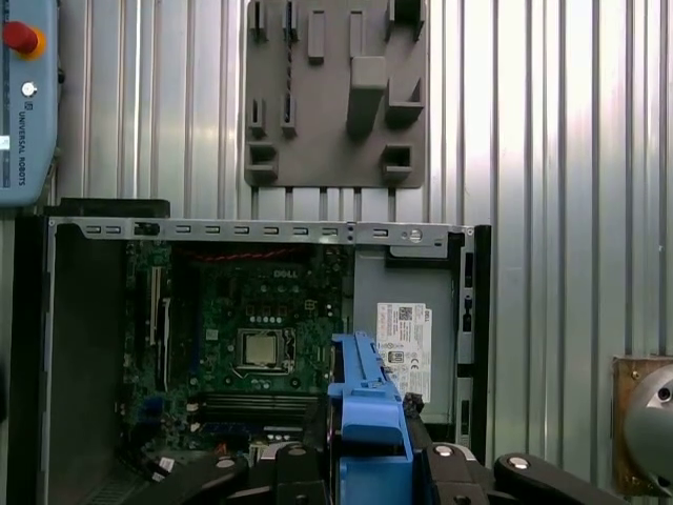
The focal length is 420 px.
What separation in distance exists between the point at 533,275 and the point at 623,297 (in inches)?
4.25

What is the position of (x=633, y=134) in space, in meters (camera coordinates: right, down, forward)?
(0.349, -0.144, 0.483)

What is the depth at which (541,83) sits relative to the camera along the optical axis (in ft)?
1.59

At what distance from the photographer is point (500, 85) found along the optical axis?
19.07 inches

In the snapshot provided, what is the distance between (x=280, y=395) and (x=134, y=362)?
0.17 metres

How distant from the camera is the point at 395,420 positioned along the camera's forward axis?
0.406 feet

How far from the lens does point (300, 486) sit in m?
0.09

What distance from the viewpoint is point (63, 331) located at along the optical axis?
33.2cm

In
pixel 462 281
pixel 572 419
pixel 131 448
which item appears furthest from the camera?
pixel 572 419

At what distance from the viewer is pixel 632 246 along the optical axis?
0.48 metres

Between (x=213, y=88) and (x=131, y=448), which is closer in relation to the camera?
(x=131, y=448)

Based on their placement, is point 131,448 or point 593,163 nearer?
point 131,448

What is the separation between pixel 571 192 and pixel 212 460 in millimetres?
502

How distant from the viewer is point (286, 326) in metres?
0.46

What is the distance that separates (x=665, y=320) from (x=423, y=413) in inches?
14.02

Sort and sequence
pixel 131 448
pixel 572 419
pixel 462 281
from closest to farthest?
1. pixel 462 281
2. pixel 131 448
3. pixel 572 419

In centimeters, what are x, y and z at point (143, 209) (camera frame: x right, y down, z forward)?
(-15.7, -3.8, 33.6)

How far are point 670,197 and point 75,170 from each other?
0.70 meters

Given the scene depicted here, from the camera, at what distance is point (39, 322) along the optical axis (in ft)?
1.03

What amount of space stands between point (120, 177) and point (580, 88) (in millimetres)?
551

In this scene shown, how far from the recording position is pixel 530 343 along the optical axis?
0.48 meters

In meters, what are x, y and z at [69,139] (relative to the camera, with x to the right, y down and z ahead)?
(-0.314, -0.139, 0.485)

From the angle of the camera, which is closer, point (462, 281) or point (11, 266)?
point (462, 281)
